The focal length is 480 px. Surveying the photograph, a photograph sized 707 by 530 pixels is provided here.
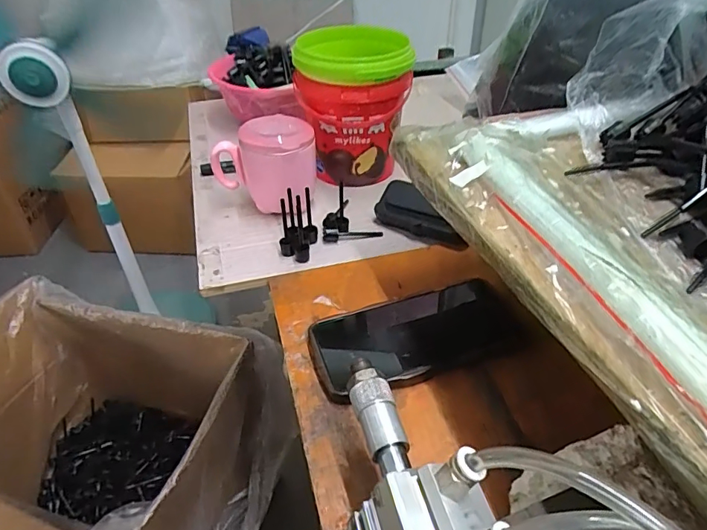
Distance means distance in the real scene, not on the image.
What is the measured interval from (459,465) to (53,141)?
1.610 m

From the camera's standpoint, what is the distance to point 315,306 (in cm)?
42.8

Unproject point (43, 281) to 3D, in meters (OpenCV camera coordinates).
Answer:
(-0.583, 0.031, 0.901)

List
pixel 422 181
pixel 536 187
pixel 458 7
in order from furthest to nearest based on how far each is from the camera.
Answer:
pixel 458 7 > pixel 422 181 > pixel 536 187

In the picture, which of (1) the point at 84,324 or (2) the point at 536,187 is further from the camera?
(1) the point at 84,324

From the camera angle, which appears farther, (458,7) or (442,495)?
(458,7)

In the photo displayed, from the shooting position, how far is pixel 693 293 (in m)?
0.224

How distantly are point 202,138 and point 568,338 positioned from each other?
63.2 cm

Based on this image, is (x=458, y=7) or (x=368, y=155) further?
(x=458, y=7)

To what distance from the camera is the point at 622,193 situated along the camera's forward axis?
0.295 meters

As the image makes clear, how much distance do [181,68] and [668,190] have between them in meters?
1.474

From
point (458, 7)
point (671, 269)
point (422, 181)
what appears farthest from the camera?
point (458, 7)

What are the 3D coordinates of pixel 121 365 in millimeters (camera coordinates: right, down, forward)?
(-470, 203, 973)

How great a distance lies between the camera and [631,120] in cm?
34.4

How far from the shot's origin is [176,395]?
103.6 centimetres

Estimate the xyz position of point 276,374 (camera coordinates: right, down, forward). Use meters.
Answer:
(-0.121, 0.172, 0.751)

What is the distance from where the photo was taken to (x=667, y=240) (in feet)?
0.847

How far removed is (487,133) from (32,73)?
0.828 meters

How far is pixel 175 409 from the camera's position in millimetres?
1043

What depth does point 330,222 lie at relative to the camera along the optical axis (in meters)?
0.509

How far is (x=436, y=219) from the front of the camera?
0.491 metres

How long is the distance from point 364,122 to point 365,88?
0.037 metres

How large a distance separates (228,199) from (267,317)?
90.7 centimetres
